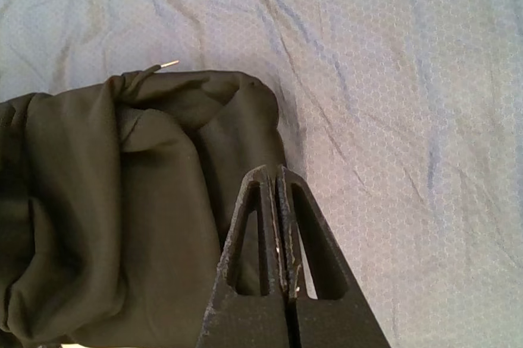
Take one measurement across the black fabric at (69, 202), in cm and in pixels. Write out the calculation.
Real span ≈ 25.9 cm
Edge pixels: (68, 91), (72, 341)
Span in the image = sqrt((72 - 68)^2 + (341 - 91)^2) = 250 px
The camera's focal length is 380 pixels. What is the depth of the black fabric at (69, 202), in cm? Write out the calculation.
Distance from the camera = focal length * real span / span in the image = 380 * 25.9 / 250 = 39.4 cm
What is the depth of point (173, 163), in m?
0.36
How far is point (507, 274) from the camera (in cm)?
30.8
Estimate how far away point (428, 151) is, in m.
0.33
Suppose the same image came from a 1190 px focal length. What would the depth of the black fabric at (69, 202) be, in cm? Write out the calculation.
Distance from the camera = focal length * real span / span in the image = 1190 * 25.9 / 250 = 123.3 cm
